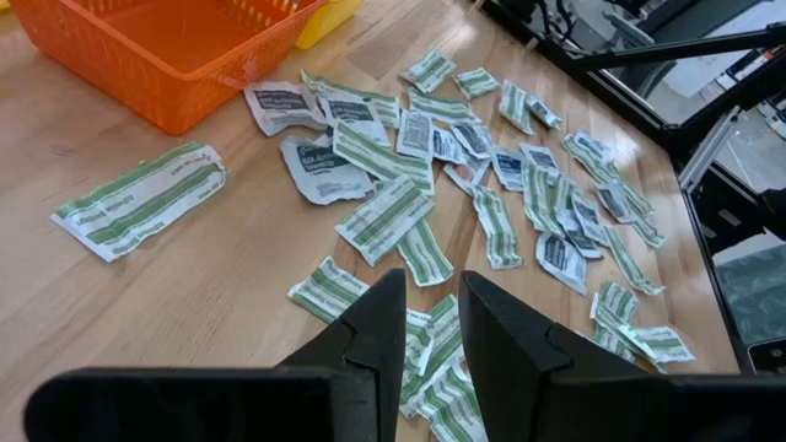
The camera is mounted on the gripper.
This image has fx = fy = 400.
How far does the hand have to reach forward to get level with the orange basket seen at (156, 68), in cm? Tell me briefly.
Approx. 10.2 cm.

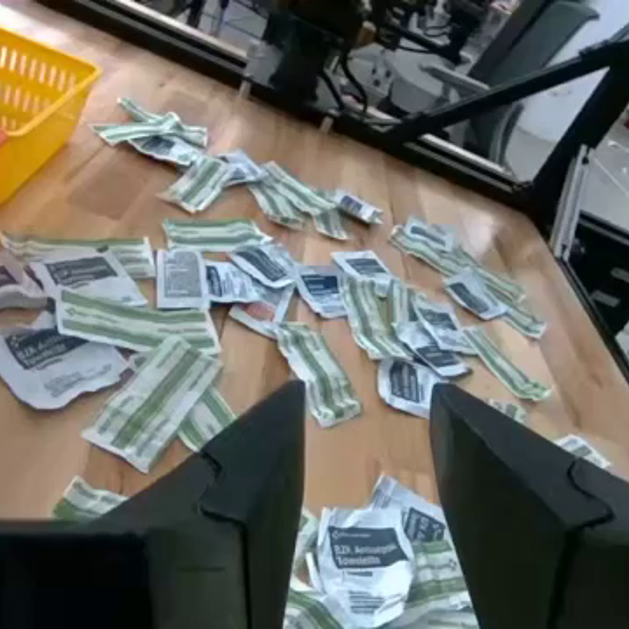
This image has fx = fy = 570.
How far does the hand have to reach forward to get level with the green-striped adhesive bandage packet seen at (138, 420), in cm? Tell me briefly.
Approx. 14.2 cm.

